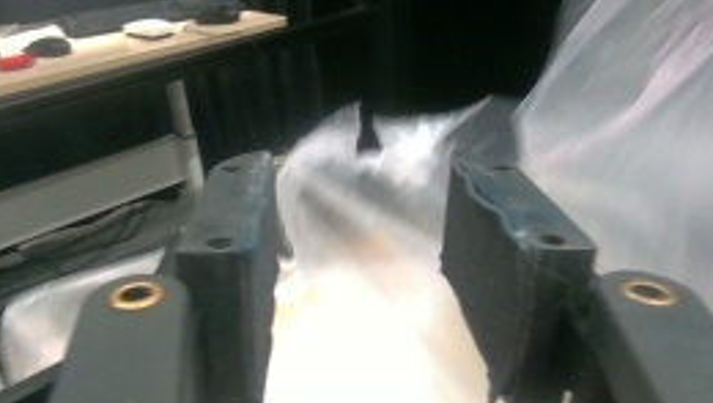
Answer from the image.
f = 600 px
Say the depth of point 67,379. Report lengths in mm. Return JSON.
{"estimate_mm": 59}
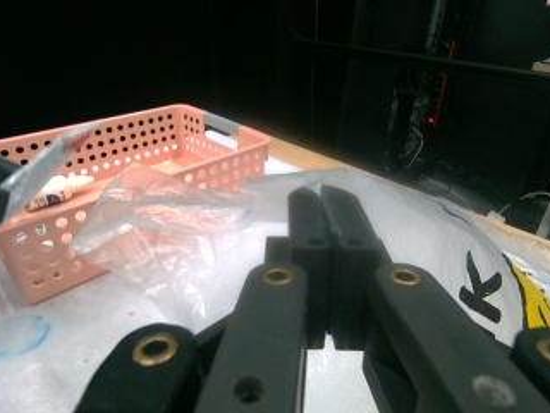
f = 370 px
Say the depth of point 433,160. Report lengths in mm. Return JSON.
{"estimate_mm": 1952}
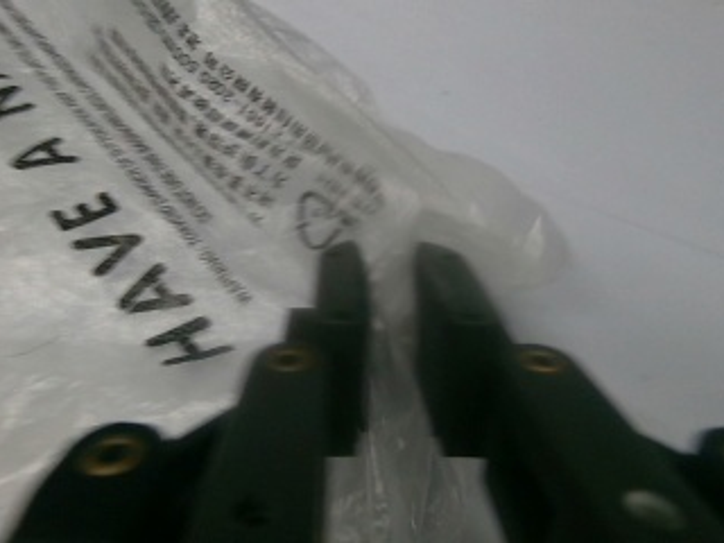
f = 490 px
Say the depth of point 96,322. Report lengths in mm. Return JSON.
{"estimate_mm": 93}
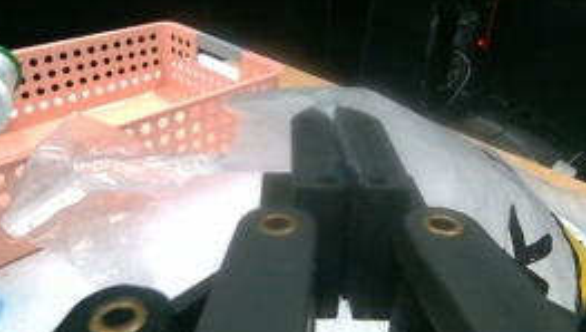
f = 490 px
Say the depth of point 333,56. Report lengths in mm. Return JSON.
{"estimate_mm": 1581}
